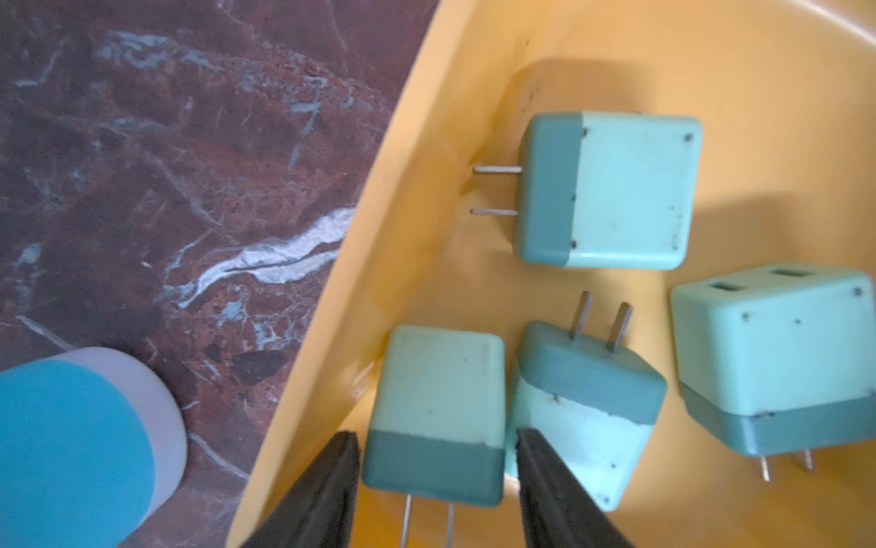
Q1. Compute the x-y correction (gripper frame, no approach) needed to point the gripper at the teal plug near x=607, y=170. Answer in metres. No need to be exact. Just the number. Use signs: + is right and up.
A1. 0.05, 0.07

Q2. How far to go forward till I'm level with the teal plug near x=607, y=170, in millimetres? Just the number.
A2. 25

